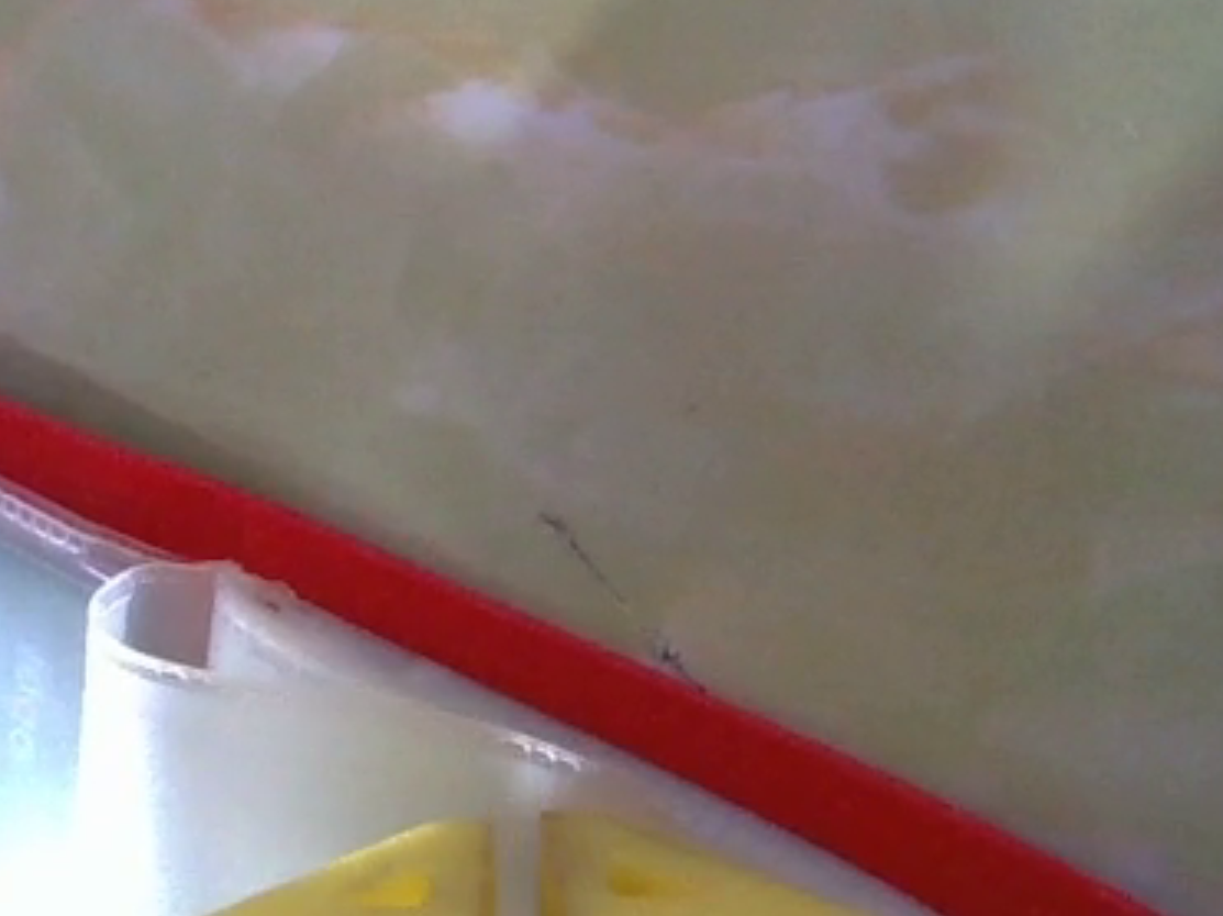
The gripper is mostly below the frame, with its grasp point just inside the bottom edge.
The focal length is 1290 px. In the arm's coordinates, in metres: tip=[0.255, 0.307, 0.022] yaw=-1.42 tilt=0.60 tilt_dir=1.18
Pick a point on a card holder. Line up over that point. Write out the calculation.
Card holder: pixel (753, 739)
Going straight down, the gripper lands at: (585, 820)
Offset right in the image ≈ 0.014 m
Offset up in the image ≈ 0.010 m
Image right, in the arm's axes = (cos(yaw), sin(yaw)) = (cos(-1.42), sin(-1.42)) = (0.150, -0.989)
Image up, in the arm's axes = (-sin(yaw), cos(yaw)) = (0.989, 0.150)
Move = offset right · image right + offset up · image up = 0.014 · (0.150, -0.989) + 0.010 · (0.989, 0.150) = (0.012, -0.012) m
Goal = tip + move = (0.255, 0.307) + (0.012, -0.012) = (0.267, 0.295) m
Distance to move = √(0.012² + (-0.012)²) = 0.017 m
Already lined up (within 0.02 m)? 0.017 < 0.02, so yes
